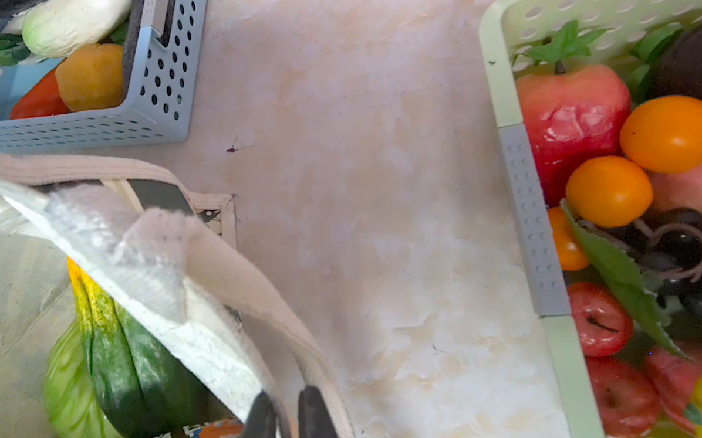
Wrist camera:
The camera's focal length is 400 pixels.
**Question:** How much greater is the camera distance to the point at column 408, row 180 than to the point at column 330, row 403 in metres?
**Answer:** About 0.182 m further away.

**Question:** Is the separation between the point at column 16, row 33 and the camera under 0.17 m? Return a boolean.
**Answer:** False

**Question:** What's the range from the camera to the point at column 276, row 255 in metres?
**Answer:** The depth is 0.299 m.

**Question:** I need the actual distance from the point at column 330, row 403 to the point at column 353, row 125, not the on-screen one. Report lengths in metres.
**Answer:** approx 0.228 m

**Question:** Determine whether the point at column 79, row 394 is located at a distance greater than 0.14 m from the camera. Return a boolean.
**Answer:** True

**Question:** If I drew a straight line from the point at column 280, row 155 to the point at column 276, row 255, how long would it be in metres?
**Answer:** The distance is about 0.075 m.

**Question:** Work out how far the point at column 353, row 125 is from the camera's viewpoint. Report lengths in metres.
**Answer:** Roughly 0.303 m from the viewpoint.

